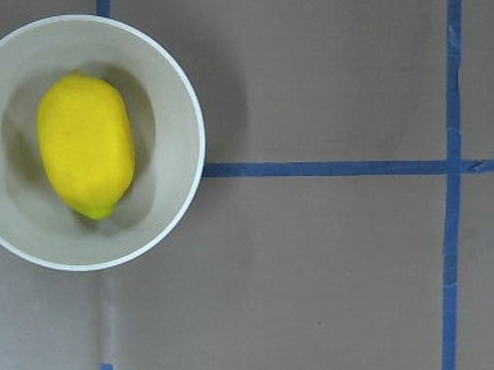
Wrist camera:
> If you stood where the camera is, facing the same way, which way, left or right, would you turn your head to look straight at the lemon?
left
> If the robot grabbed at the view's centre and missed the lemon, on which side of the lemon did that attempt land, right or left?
right
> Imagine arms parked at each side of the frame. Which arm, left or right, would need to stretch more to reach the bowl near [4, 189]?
right
